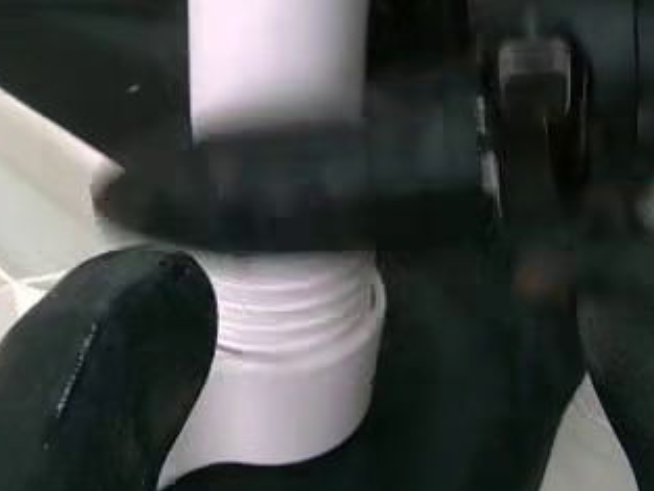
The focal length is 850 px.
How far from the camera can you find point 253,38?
0.162 meters

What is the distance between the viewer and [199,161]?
153 millimetres

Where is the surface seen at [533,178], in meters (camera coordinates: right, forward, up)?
(0.034, 0.139, 0.011)

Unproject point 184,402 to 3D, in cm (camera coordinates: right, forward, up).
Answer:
(-1.5, 9.4, -1.7)

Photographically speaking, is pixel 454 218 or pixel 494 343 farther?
pixel 494 343

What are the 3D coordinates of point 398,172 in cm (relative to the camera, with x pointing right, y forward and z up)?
(1.2, 14.1, 1.2)

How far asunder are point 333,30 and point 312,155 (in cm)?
3.1

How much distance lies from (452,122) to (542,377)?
0.137 meters

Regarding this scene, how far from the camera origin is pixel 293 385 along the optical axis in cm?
20.3

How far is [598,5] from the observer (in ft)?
0.436

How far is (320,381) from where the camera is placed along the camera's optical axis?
20.5 cm

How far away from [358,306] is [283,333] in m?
0.021

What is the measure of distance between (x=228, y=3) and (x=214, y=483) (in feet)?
0.402

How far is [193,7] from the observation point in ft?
0.561

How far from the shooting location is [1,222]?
27.0 cm

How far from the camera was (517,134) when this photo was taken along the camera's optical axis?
0.139 metres

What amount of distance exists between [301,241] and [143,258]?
60 millimetres

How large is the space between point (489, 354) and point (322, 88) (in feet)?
0.402

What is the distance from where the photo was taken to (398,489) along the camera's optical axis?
0.222 m
